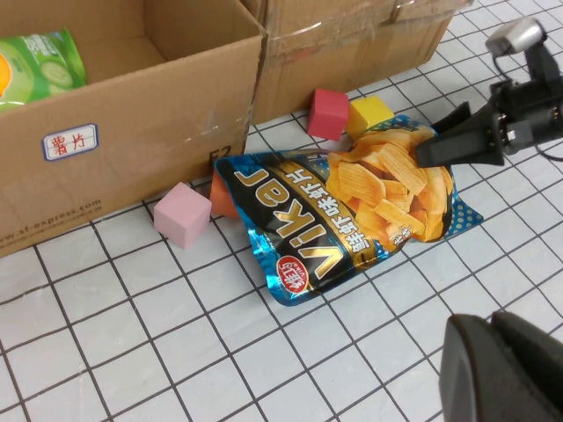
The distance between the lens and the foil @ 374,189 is 47.3 cm.
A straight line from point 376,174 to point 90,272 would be 26.1 cm long.
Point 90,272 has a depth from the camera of 44.4 cm.
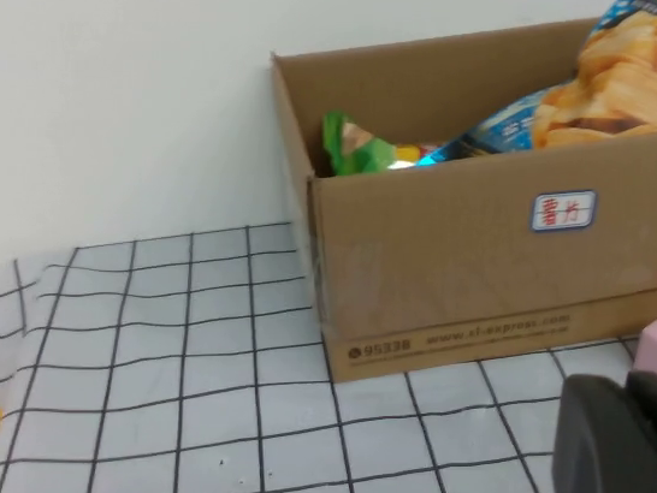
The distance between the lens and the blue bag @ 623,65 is 46.0 cm.
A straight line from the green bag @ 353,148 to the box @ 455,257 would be 15.5 cm long.
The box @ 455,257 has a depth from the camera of 42.5 cm.
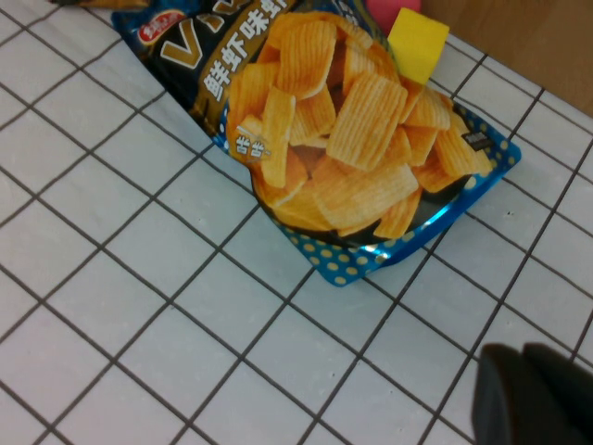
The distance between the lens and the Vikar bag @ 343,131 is 30.0 cm.
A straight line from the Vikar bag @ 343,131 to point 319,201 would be 4.0 cm long.
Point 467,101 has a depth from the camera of 38.6 cm.
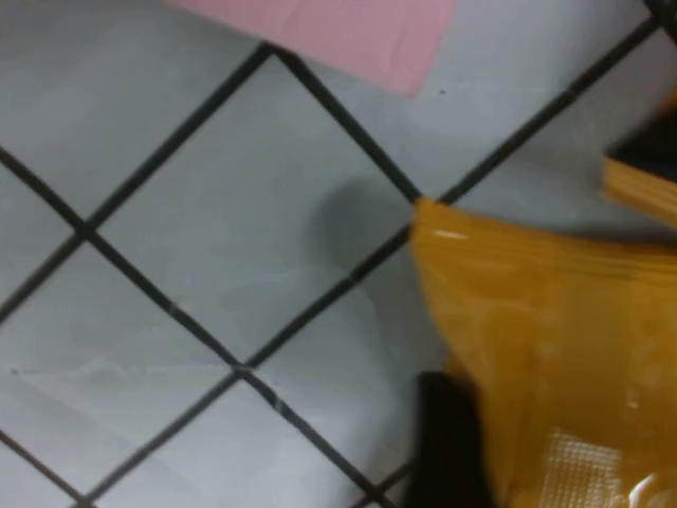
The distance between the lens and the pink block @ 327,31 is 11.2 cm.
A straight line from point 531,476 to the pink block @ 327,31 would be 9.2 cm long.
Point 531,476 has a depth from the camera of 12.6 cm.
